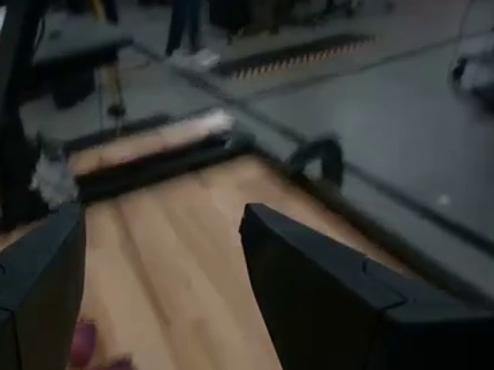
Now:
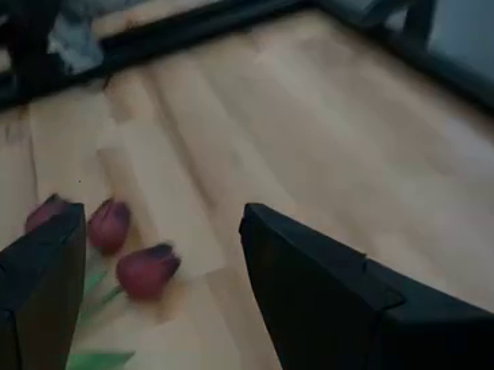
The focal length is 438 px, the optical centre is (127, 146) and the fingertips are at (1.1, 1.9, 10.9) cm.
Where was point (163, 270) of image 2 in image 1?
out of view
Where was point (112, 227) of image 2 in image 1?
[80, 343]
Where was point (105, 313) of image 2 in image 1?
out of view
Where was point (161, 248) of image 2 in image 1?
[120, 363]
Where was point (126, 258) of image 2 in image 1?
out of view
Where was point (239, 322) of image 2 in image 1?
out of view
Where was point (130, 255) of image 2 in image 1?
[95, 368]
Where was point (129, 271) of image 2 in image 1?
out of view
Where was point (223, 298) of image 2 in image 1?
out of view
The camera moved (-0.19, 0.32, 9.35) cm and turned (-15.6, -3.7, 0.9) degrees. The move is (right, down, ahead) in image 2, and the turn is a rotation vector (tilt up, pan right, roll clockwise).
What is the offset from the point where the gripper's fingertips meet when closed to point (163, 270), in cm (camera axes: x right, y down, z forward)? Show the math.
In image 1: out of view, so can't triangulate
Estimated depth ~ 30.1 cm
Right of the camera = (x - centre x) * depth / focal length = (163 - 127) * 30.1 / 438 = 2.5 cm
Down from the camera = (y - centre y) * depth / focal length = (270 - 146) * 30.1 / 438 = 8.5 cm
Offset = (right, down, depth) - fingertips = (2.5, 8.5, 30.1) - (1.1, 1.9, 10.9) = (1.4, 6.6, 19.2) cm
Would the fingertips close on that exact spot? no
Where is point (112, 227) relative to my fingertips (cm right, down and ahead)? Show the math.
In image 1: (80, 343)
Lens distortion: small, but there's too little parallax to triangulate reliably
Estimated depth ~ 33.4 cm
Right of the camera = (x - centre x) * depth / focal length = (112 - 127) * 33.4 / 438 = -1.1 cm
Down from the camera = (y - centre y) * depth / focal length = (227 - 146) * 33.4 / 438 = 6.2 cm
Offset = (right, down, depth) - fingertips = (-1.1, 6.2, 33.4) - (1.1, 1.9, 10.9) = (-2.2, 4.3, 22.5) cm
Would the fingertips close on that exact spot? no
